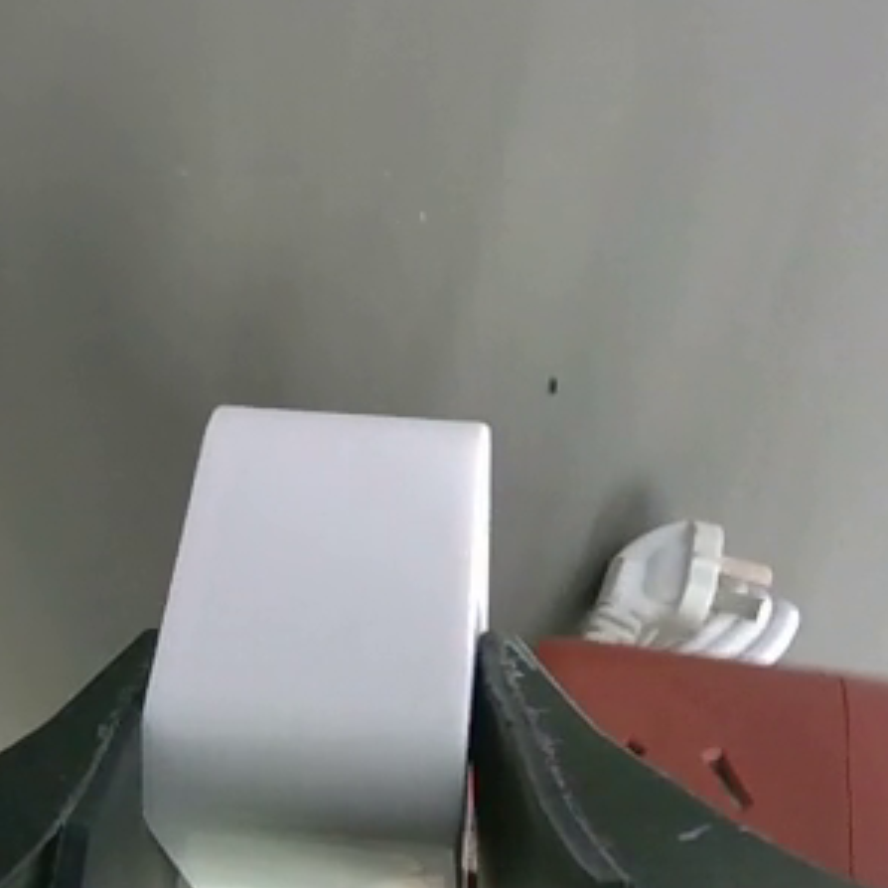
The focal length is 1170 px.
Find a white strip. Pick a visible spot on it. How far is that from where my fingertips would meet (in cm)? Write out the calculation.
Where the fingertips would meet: pixel (323, 661), depth ≈ 14.9 cm
White strip: pixel (332, 660), depth ≈ 11.2 cm
Forward = object depth − fingertip depth = 11.2 − 14.9 = -3.7 cm
Right of the fingertips ≈ 0.1 cm
Down from the fingertips ≈ -0.5 cm
Straight-line distance = √(forward² + right² + down²) = √((-3.7)² + 0.1² + (-0.5)²) = 3.7 cm
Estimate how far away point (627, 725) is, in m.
0.164
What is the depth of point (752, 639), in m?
0.334
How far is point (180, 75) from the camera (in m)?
0.187
